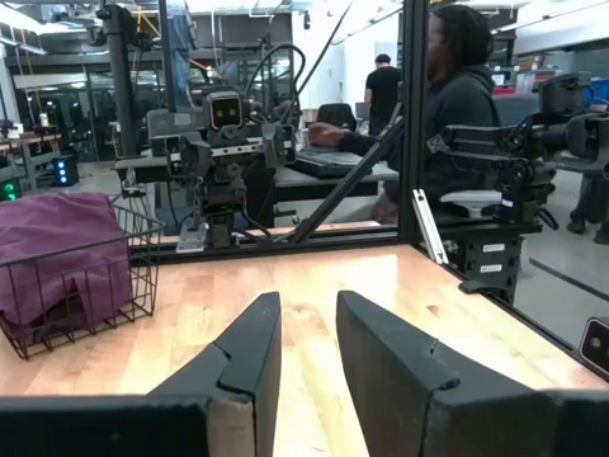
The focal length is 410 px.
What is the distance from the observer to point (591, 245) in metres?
3.168

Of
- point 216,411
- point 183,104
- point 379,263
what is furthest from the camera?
point 183,104

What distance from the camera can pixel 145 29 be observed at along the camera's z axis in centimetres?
114.5

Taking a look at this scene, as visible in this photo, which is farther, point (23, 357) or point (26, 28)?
point (26, 28)

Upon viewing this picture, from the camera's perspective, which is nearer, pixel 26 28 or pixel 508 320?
pixel 508 320

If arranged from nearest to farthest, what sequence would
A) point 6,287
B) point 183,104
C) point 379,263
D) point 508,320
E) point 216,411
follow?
point 216,411 < point 6,287 < point 508,320 < point 379,263 < point 183,104

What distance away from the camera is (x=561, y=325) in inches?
82.34

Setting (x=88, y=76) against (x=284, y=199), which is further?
(x=88, y=76)

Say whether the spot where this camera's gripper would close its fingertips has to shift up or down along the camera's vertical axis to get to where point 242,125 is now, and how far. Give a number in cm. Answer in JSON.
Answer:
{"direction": "up", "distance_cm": 16.9}

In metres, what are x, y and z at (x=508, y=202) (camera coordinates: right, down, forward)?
(0.408, -0.052, 0.861)

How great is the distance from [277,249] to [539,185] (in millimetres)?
522

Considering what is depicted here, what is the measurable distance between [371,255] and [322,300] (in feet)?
0.643

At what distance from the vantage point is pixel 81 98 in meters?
4.800

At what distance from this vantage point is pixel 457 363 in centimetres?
6.7

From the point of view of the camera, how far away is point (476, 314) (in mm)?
534

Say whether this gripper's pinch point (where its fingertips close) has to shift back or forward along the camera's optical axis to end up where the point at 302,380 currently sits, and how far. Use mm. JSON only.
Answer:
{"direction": "forward", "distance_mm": 300}

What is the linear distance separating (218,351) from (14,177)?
532.9cm

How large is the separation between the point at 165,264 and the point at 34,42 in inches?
213.02

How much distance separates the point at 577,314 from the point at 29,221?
97.90 inches

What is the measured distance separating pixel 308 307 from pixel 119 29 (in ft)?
3.016

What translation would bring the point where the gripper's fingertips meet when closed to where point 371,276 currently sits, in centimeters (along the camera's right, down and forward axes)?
(10.2, 5.4, 54.4)

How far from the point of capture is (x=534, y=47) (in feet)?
15.176

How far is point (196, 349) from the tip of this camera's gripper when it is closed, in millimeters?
388

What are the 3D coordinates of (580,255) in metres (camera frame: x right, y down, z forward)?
(1.899, 0.190, 2.980)

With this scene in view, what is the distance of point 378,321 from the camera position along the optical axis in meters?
0.085

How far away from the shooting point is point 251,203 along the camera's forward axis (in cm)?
108.6

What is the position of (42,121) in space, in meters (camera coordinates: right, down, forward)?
(-3.097, -1.269, 4.603)
